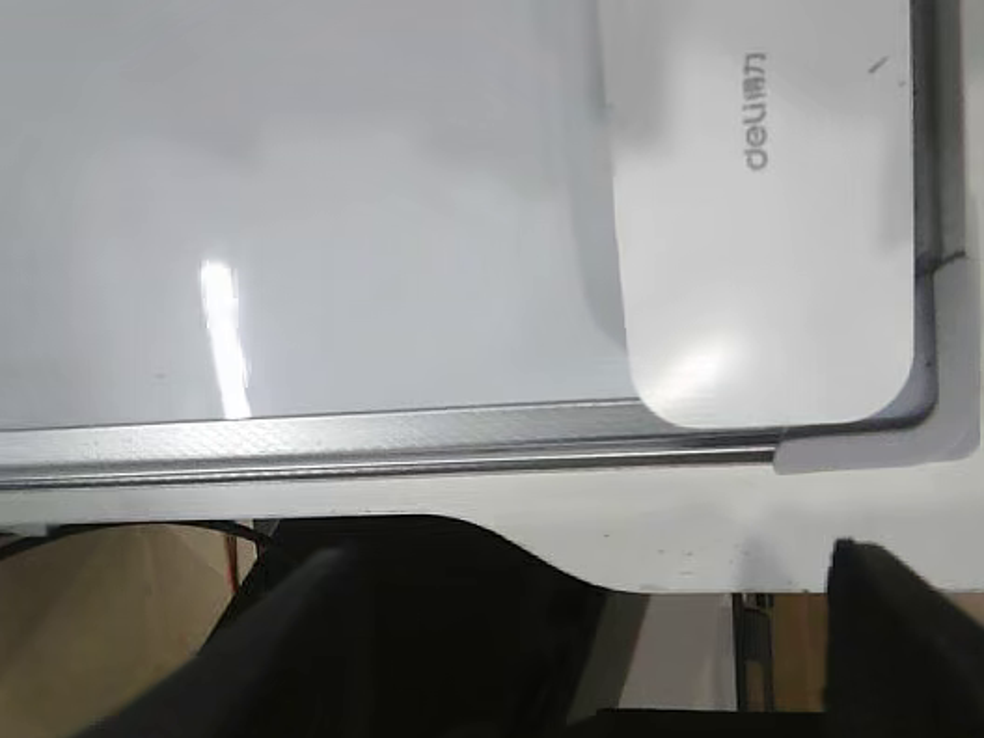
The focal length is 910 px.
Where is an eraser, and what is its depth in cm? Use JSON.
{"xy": [765, 207], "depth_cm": 18.6}
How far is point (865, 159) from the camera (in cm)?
18.1
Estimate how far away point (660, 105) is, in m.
0.18
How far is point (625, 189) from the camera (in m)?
0.19
